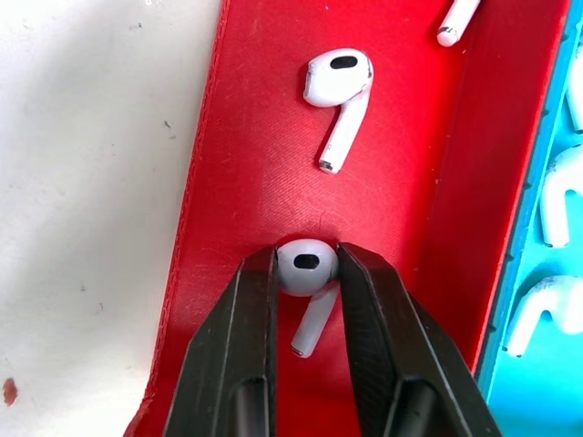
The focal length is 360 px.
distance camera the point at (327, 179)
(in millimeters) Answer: 106 millimeters
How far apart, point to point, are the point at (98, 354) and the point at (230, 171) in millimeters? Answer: 72 millimeters
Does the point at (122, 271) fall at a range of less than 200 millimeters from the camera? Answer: yes
